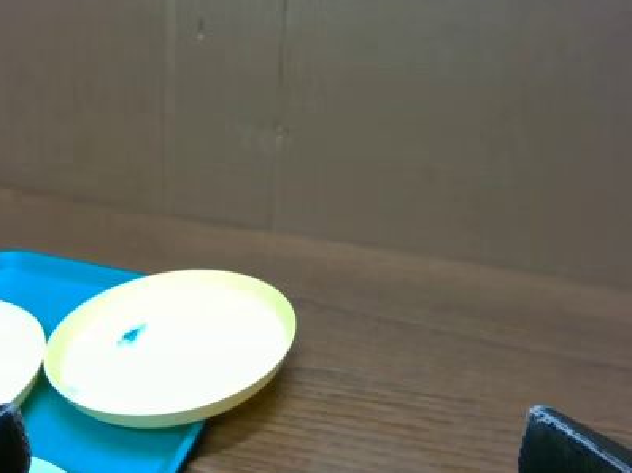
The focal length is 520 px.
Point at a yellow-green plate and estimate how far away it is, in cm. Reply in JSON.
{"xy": [172, 346], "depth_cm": 41.0}
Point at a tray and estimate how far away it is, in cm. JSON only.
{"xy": [123, 461], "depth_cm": 31.2}
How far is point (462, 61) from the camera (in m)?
0.528
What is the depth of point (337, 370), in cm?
40.9
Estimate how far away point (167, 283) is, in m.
0.459
